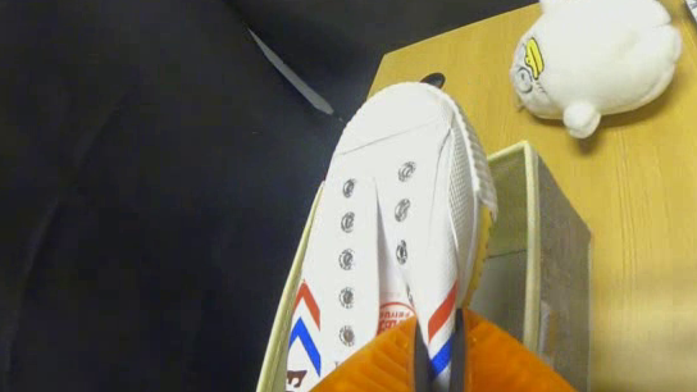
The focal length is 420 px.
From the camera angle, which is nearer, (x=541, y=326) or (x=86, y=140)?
(x=541, y=326)

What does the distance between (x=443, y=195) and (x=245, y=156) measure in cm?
82.9

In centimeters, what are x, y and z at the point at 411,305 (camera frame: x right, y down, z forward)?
(2.0, 4.4, 14.0)

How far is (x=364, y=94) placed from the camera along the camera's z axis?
105.8cm

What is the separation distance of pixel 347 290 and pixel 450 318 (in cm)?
4.3

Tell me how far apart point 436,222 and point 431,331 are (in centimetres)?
4.3

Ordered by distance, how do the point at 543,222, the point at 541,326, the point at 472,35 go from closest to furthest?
1. the point at 541,326
2. the point at 543,222
3. the point at 472,35

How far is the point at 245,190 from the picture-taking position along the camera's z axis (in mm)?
921

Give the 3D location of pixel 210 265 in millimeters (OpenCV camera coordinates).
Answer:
(-295, 172, 852)

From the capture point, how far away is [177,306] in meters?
0.78

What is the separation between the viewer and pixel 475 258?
0.454ft

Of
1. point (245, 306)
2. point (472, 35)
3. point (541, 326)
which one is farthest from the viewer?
point (245, 306)

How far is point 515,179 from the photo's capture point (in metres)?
0.25

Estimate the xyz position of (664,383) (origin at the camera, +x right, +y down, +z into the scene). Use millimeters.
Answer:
(234, 185, 232)

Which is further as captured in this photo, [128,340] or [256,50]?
[256,50]

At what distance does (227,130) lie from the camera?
2.925 feet

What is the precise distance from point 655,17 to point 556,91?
0.460 feet

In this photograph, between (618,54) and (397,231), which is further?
(618,54)

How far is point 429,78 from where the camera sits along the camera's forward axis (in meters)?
0.65

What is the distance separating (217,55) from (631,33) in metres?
0.81

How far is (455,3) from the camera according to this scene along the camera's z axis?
70.8cm

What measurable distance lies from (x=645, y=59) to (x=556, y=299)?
27.8cm

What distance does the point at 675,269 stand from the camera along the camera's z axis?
0.27 m
